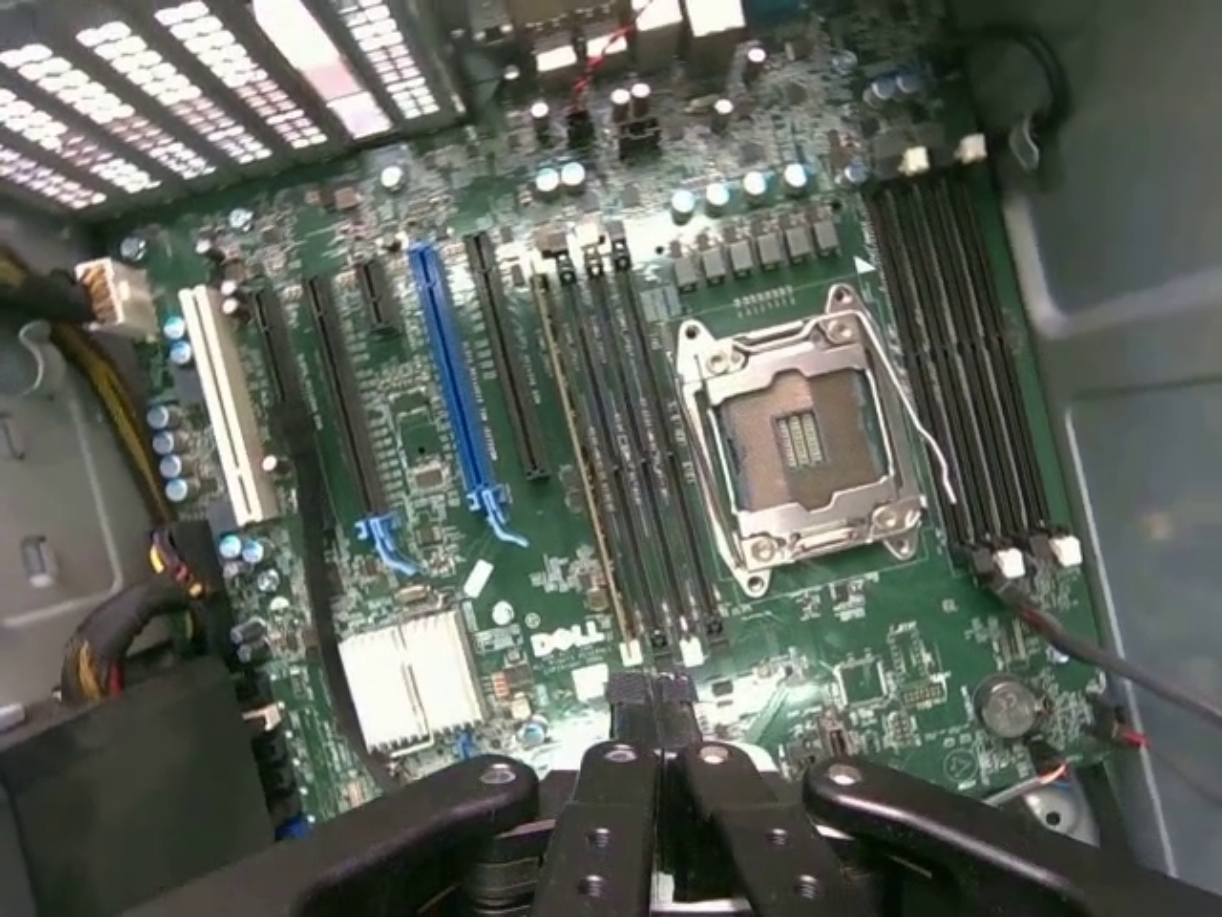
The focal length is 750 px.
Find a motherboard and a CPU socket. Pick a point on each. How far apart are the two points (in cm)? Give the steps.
Motherboard: pixel (634, 373), depth ≈ 27.6 cm
CPU socket: pixel (791, 405), depth ≈ 27.3 cm
Offset in the image plane ≈ 5.8 cm
Depth offset = 27.6 - 27.3 = 0.3 cm
Straight-line distance = √(offset in the image plane² + depth offset²) = √(5.8² + 0.3²) = 5.8 cm
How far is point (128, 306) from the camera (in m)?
0.26
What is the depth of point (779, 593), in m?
0.28
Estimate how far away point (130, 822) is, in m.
0.20
